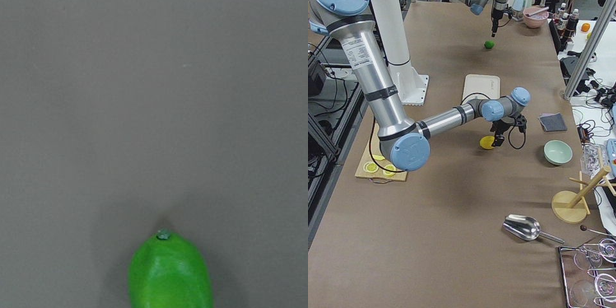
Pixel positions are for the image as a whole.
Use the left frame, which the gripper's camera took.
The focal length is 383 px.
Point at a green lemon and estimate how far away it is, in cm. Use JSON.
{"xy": [171, 279], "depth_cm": 21.1}
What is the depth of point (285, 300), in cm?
26.9
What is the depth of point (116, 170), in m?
0.25
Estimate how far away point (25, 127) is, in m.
0.24
